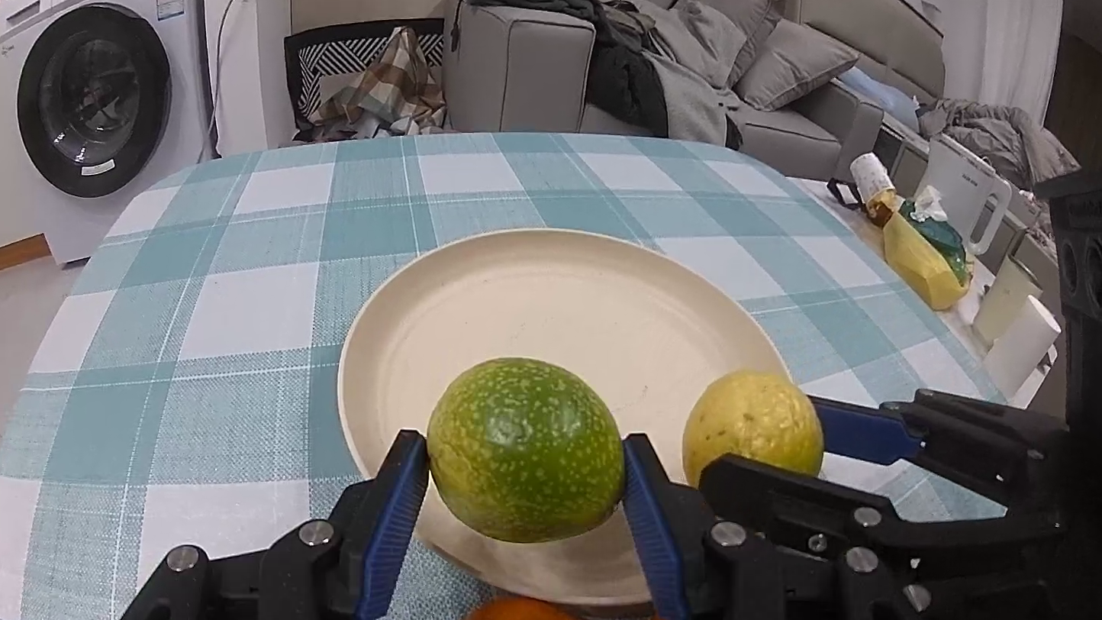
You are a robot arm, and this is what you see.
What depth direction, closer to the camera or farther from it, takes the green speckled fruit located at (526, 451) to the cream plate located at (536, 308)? Farther
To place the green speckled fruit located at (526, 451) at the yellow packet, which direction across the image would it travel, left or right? Right
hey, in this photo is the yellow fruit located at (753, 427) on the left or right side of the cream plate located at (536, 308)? Right
